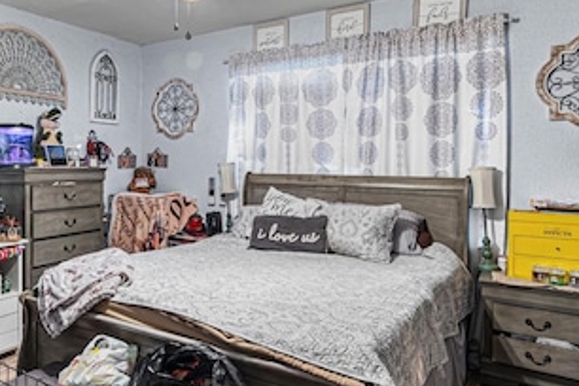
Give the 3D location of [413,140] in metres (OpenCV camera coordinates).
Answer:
(0.83, -0.39, 4.04)

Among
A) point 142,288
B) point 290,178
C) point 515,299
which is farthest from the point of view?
point 290,178

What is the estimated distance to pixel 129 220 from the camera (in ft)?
14.6

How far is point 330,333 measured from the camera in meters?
2.05

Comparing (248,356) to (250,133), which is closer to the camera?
(248,356)

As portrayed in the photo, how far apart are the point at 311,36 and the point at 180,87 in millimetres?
1348

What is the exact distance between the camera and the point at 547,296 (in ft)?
11.3

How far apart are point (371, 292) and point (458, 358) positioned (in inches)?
42.2

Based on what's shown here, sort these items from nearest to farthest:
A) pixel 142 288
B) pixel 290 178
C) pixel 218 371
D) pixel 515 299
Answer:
pixel 218 371 < pixel 142 288 < pixel 515 299 < pixel 290 178

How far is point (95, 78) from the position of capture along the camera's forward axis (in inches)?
177

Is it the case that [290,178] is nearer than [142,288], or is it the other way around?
[142,288]

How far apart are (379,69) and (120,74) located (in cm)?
238

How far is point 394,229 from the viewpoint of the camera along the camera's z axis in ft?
12.2

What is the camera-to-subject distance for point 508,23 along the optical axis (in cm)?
377

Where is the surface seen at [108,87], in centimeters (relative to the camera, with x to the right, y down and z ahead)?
(-171, -100, 466)

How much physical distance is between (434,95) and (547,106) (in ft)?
2.14

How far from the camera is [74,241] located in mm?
3945

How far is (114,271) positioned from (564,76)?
300cm

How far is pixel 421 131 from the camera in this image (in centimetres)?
402

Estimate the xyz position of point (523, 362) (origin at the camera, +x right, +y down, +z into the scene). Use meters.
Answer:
(1.27, 0.95, 3.49)

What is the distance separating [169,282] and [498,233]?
2.31 m

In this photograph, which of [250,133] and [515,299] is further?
[250,133]

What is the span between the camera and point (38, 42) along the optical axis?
3879 mm
